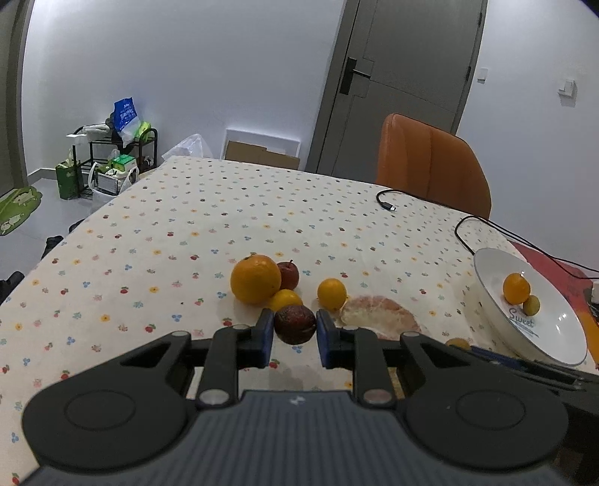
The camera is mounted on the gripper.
depth order the plate vs the yellow-green fruit at [531, 306] - farther = the yellow-green fruit
the orange at [254, 276] width, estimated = 0.038m
the orange at [254, 276] camera depth = 0.197m
